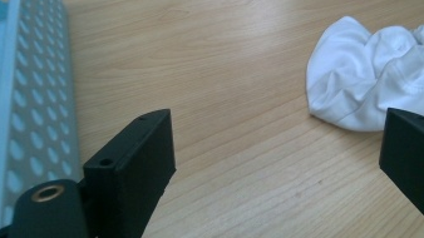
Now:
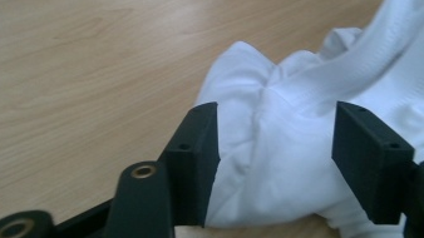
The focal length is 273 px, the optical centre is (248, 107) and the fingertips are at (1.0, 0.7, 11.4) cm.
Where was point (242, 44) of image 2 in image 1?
[349, 18]
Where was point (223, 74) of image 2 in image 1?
[334, 35]
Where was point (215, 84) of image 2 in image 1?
[328, 40]
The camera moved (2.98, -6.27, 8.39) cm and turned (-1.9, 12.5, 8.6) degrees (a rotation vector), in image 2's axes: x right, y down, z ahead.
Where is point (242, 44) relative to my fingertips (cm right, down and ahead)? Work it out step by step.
Match in image 1: (349, 18)
Lens distortion: small
Corrected for the turn = (349, 18) rotated by (1.9, -12.5, -8.6) degrees = (272, 3)
Disparity in y = 3 - 44 = -41 px
Pixels from centre = 3 - 107 = -104 px
Depth = (focal length * move down - pixels from centre * move ahead) / disparity = (273 * (-6.27) - (-104) * 8.39) / (-41) = (-1711.71 - (-872.56)) / (-41) = -839.15 / (-41) = 20.5 cm
Right of the camera = (x - centre x) * depth / focal length = (242 - 248) * 20.5 / 273 = -0.5 cm
Down from the camera = (y - centre y) * depth / focal length = (44 - 107) * 20.5 / 273 = -4.7 cm
From the fingertips = (right, down, depth) - fingertips = (-0.5, -4.7, 20.5) - (1.0, 0.7, 11.4) = (-1.5, -5.4, 9.1) cm
Between the fingers? no
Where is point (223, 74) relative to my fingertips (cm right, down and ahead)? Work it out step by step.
Match in image 1: (334, 35)
Lens distortion: small
Corrected for the turn = (334, 35) rotated by (1.9, -12.5, -8.6) degrees = (261, 21)
Disparity in y = 21 - 74 = -53 px
Pixels from centre = 21 - 107 = -86 px
Depth = (focal length * move down - pixels from centre * move ahead) / disparity = (273 * (-6.27) - (-86) * 8.39) / (-53) = (-1711.71 - (-721.54)) / (-53) = -990.17 / (-53) = 18.7 cm
Right of the camera = (x - centre x) * depth / focal length = (223 - 248) * 18.7 / 273 = -1.7 cm
Down from the camera = (y - centre y) * depth / focal length = (74 - 107) * 18.7 / 273 = -2.3 cm
From the fingertips = (right, down, depth) - fingertips = (-1.7, -2.3, 18.7) - (1.0, 0.7, 11.4) = (-2.7, -3.0, 7.3) cm
Between the fingers? no
